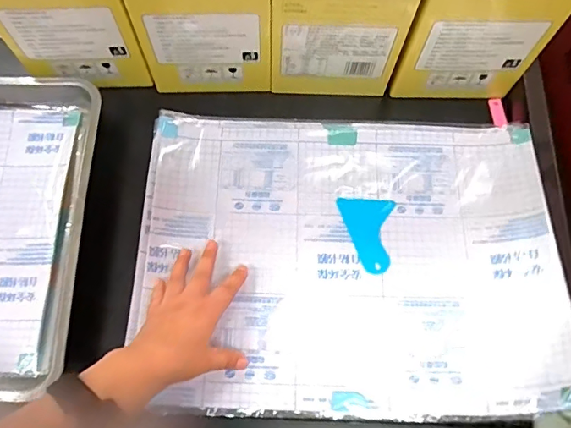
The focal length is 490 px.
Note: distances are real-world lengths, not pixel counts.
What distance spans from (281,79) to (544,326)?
0.424 meters

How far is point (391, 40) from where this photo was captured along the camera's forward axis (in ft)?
1.897

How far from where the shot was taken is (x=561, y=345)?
494 mm

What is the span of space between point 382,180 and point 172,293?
0.286 metres

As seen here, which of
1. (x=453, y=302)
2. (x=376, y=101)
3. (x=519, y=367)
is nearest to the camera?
(x=519, y=367)

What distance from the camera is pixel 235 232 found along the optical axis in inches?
23.05

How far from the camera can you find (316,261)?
578 mm

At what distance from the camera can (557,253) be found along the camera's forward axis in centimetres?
53.7

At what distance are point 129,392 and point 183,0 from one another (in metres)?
0.393

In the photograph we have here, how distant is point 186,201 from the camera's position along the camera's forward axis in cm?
59.3

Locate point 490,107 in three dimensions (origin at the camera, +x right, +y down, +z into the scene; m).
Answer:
(0.280, -0.147, 0.681)

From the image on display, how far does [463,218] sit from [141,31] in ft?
1.439

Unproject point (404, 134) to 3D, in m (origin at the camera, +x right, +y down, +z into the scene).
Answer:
(0.151, -0.102, 0.629)

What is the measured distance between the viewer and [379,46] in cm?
58.6

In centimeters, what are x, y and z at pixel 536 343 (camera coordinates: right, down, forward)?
(25.5, 13.2, 50.7)

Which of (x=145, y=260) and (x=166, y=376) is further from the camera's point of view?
(x=145, y=260)

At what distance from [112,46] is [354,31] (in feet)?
0.953

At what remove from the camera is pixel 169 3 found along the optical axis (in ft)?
1.705

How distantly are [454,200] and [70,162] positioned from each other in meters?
0.483

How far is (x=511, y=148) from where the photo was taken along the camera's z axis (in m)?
0.607

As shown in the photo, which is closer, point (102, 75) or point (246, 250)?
point (246, 250)

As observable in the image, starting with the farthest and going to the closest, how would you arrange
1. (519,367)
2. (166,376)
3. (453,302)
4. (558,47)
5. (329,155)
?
1. (558,47)
2. (329,155)
3. (453,302)
4. (519,367)
5. (166,376)
